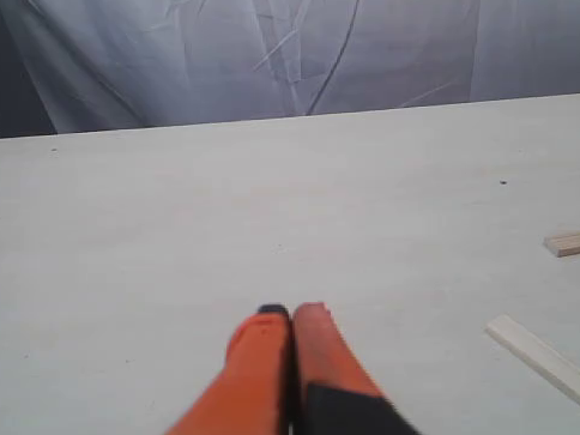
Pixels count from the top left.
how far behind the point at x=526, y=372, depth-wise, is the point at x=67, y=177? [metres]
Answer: 0.221 m
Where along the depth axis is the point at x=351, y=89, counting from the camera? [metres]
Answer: 0.827 m
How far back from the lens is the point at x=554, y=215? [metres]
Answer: 0.500 m
